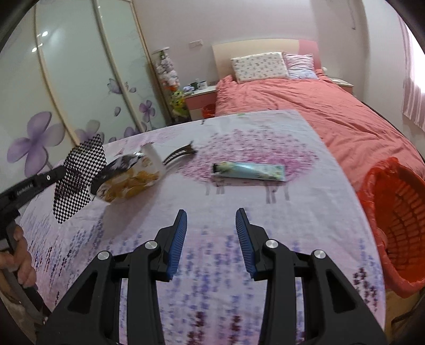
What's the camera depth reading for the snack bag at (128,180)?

0.229 m

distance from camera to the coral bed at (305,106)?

0.976 m

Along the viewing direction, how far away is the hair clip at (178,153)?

0.311 m

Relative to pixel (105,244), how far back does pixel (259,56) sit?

1.315 m

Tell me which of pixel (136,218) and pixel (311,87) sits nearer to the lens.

Pixel (136,218)

